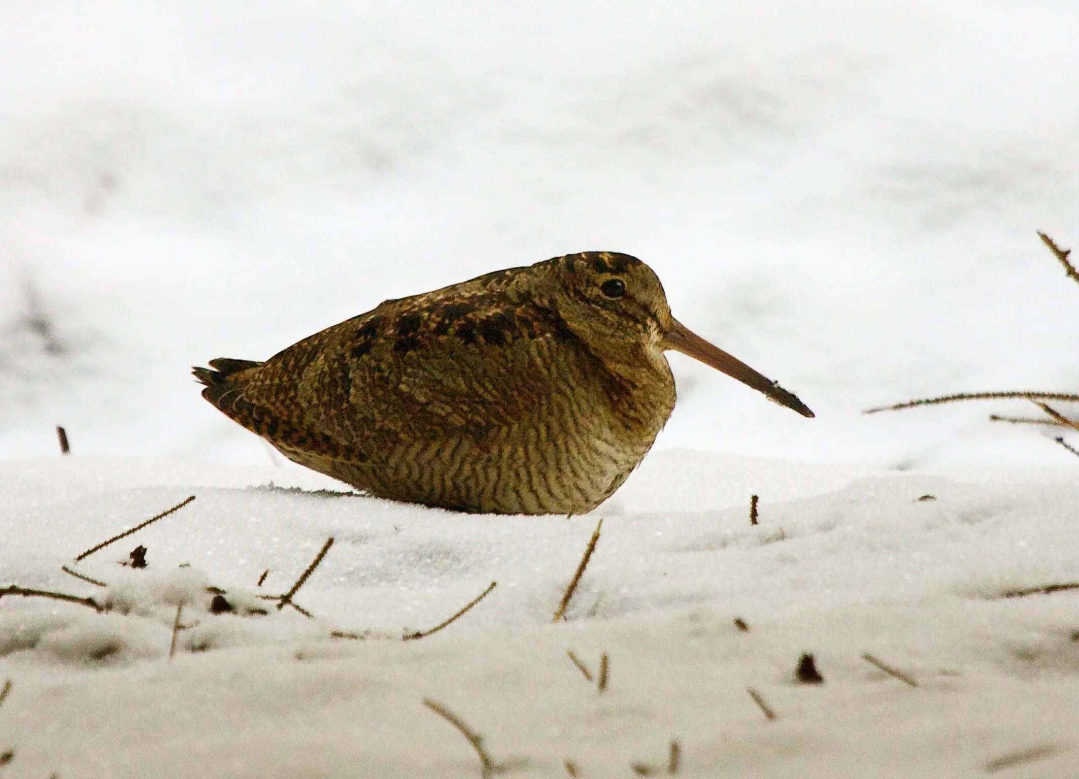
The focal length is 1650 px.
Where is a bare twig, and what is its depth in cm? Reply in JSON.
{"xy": [135, 529], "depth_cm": 67.0}
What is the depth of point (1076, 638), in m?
0.560
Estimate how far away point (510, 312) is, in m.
0.868
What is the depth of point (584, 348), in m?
0.876
